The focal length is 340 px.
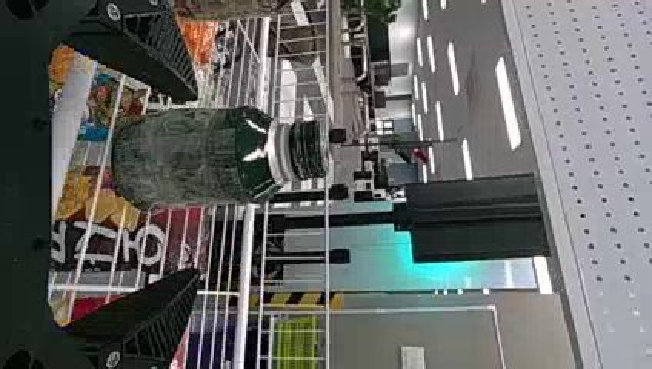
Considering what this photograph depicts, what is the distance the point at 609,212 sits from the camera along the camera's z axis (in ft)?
1.129

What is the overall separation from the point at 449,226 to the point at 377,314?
0.837 m

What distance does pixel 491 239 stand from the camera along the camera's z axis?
128.7 cm

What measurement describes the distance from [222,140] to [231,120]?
0.048 ft

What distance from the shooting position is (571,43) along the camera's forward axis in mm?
414

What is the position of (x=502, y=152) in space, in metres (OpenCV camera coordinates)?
(2.267, -0.399, 4.407)

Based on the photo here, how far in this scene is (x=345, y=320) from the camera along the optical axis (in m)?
1.885

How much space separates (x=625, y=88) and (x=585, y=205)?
0.157 m

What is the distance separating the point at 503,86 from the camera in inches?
167.80

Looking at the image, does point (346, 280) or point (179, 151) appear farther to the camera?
point (346, 280)

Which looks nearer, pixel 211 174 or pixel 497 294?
pixel 211 174

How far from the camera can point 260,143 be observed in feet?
0.644

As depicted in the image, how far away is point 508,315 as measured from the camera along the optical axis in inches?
70.27

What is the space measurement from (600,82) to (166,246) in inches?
21.97

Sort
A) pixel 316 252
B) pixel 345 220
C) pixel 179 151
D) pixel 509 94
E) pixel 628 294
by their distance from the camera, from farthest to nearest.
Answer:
pixel 509 94
pixel 316 252
pixel 345 220
pixel 628 294
pixel 179 151

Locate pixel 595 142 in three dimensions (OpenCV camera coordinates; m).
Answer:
(0.297, -0.046, 0.371)

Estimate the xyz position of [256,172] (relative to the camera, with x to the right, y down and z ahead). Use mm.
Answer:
(-45, -6, 199)

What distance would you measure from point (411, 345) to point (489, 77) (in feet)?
13.693

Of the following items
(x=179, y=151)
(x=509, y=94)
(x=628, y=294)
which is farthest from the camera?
(x=509, y=94)

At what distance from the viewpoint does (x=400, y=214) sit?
4.181ft

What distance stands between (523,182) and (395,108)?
27.558 ft

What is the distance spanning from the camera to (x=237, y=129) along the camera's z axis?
19.6 cm

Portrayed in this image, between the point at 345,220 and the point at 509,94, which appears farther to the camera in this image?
the point at 509,94
